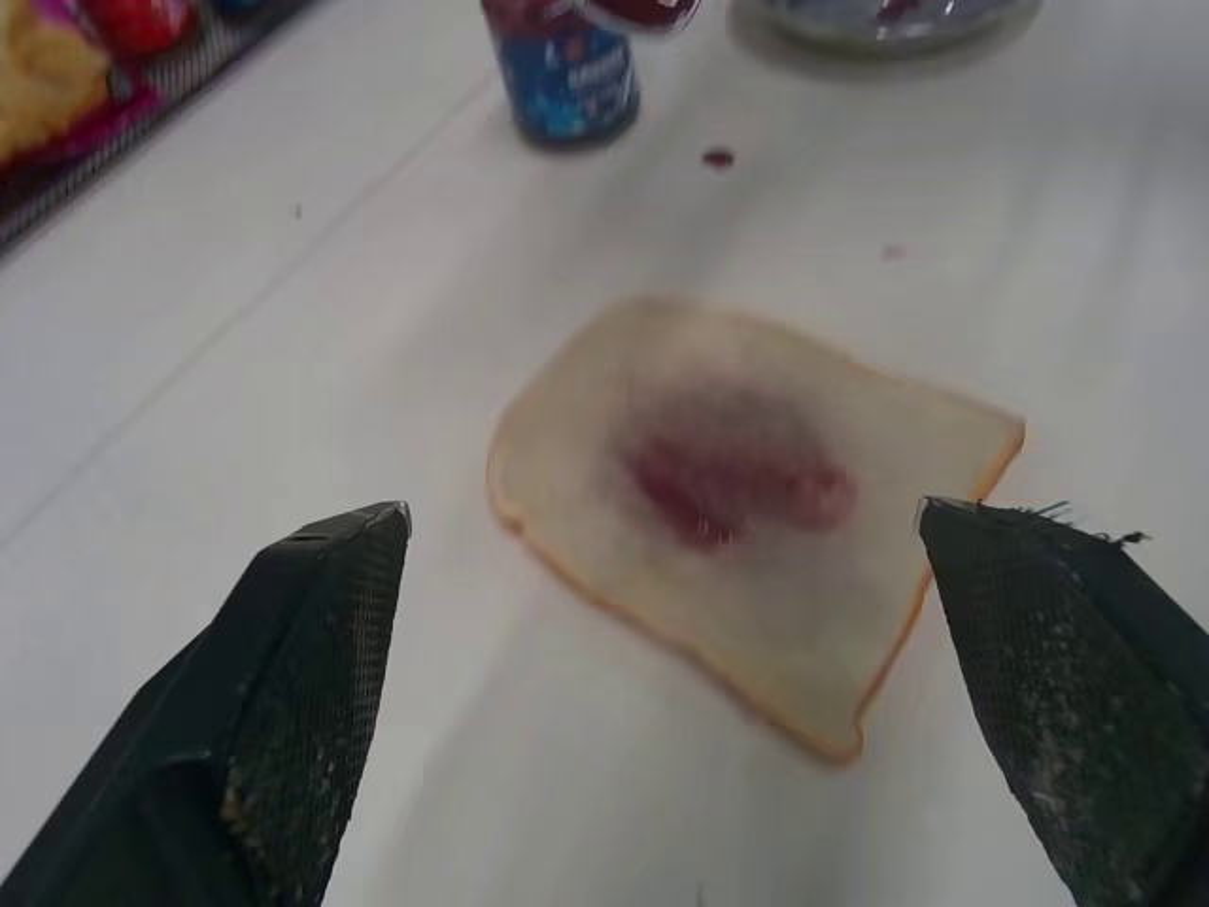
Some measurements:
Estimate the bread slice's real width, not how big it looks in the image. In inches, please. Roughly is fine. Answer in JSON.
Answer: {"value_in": 5}
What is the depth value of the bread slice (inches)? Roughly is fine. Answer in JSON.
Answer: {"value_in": 8}
